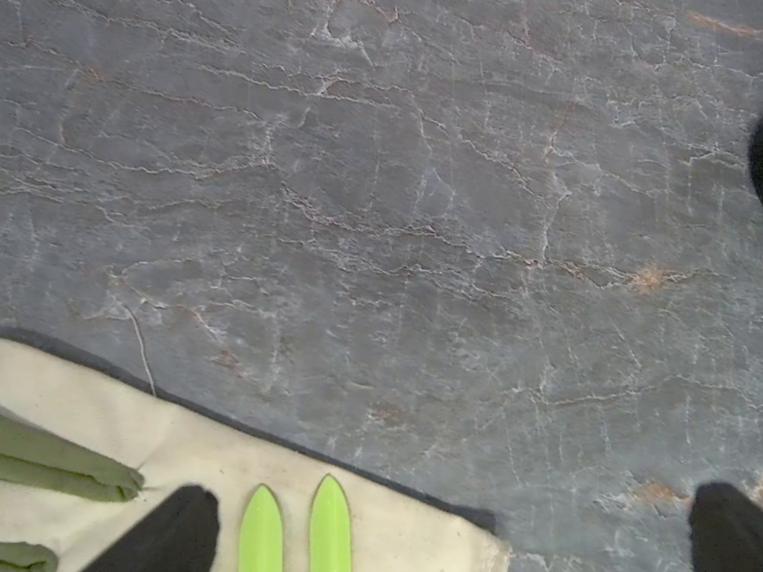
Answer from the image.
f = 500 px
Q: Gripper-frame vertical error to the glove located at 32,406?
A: down 5.5 centimeters
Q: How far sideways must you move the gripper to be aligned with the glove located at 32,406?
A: left 15.7 centimeters
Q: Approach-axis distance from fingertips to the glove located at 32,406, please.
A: 7.9 centimeters
